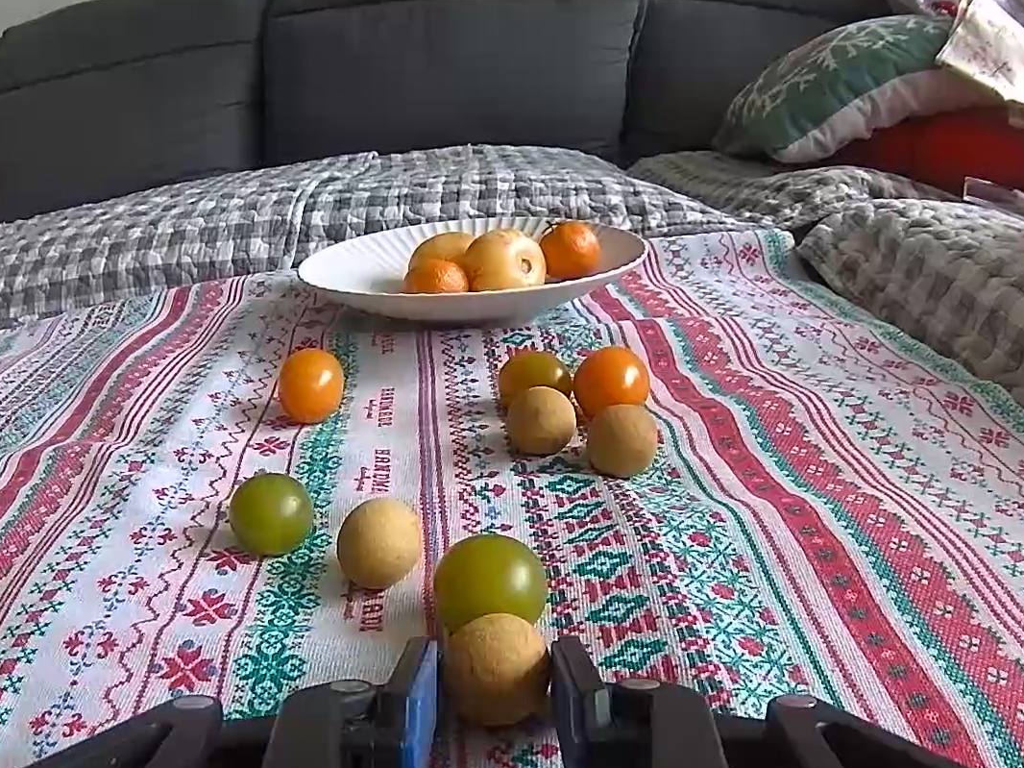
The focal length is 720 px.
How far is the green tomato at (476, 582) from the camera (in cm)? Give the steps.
True span ≈ 2.8 cm
Endpoints: (433, 589), (544, 573)
Apparent span = √((544 - 433)² + (589 - 573)²) = 112 px
Distance = focal length × true span / apparent span = 720 × 2.8 / 112 = 18.0 cm
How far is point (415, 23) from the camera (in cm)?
92.1
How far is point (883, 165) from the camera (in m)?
0.606
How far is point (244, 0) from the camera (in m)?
0.968
